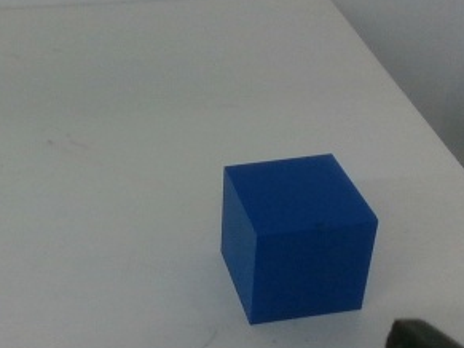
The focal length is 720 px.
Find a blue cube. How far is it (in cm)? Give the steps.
Position in the image: (300, 219)
Edges: (290, 158), (309, 315)
Size in the image = √((309 − 290)² + (315 − 158)²) = 158 px
Physical size ≈ 6.9 cm
Distance = focal length × physical size / size in the image = 720 × 6.9 / 158 = 31.4 cm
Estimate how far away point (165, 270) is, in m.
0.342
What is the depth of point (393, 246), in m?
0.353
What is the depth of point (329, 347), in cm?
30.2
